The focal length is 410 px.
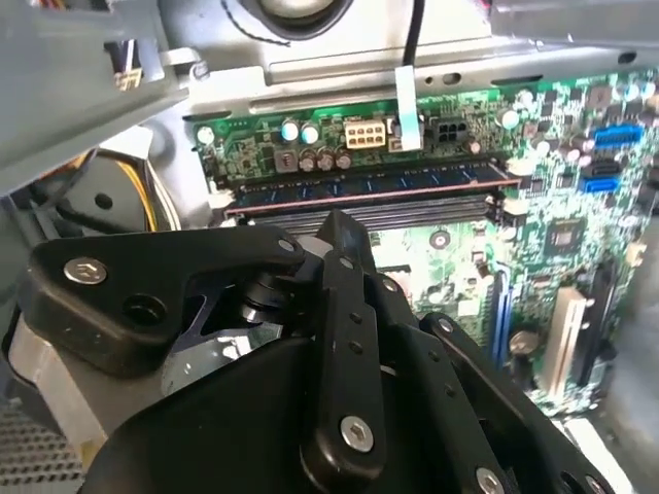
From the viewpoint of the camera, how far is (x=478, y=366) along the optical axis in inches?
4.00

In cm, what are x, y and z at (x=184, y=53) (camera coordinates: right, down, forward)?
(-6.3, -8.5, 17.8)

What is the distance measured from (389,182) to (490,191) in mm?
59

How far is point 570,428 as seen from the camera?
30.0 cm

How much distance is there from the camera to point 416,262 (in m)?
0.239

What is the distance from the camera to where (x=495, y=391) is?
3.75 inches

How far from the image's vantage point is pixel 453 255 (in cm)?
23.7

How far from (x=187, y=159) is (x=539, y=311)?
0.231 metres

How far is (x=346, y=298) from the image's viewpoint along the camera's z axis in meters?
0.097

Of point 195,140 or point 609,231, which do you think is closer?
point 195,140

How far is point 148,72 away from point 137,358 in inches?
5.60

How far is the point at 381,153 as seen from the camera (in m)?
0.203

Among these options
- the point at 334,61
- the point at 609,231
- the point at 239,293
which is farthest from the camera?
the point at 609,231

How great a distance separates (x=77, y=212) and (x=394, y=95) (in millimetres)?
188

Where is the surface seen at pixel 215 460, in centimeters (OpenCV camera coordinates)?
(-1.6, 3.0, 5.6)

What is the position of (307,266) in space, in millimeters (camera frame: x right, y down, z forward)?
(-6, 6, 116)

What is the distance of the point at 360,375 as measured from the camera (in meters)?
0.075

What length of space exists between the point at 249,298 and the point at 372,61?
14.7 centimetres

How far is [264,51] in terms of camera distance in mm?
197

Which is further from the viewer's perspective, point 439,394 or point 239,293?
point 239,293

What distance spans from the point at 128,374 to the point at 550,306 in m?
0.257

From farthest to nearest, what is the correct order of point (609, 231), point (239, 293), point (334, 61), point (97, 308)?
point (609, 231) > point (334, 61) > point (239, 293) > point (97, 308)

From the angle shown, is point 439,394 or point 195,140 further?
point 195,140
